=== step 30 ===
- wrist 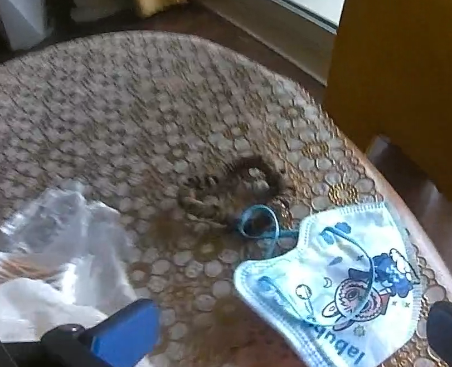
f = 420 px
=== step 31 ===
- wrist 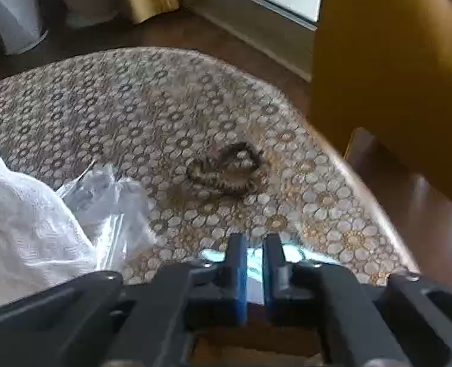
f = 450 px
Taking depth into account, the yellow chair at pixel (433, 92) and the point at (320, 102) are 11.4 in apart.
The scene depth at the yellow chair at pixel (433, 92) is 20.9 in.
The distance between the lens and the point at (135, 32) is 62.1 in.
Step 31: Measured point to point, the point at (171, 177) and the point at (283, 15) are 38.9 in apart.
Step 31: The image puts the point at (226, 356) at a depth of 11.7 in.
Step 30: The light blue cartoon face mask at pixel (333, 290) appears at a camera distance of 8.4 in.
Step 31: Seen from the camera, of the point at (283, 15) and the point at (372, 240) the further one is the point at (283, 15).
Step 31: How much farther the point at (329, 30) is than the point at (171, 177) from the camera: 10.5 in.
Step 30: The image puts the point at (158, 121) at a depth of 13.5 in.
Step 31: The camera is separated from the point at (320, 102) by 31.5 in.
